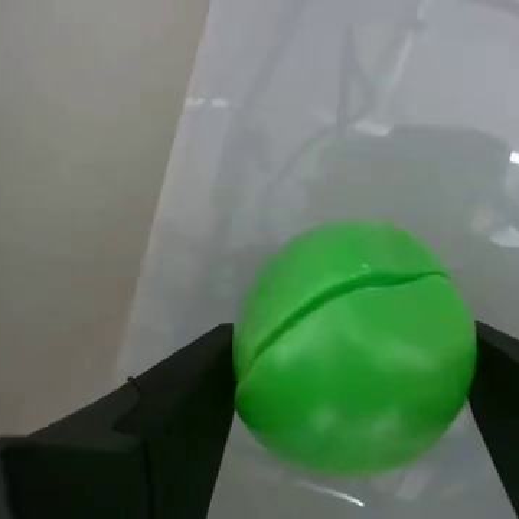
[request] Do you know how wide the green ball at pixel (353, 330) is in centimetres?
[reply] I'd estimate 4.6 cm.
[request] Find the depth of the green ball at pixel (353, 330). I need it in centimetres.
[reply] I'd say 8.3 cm.
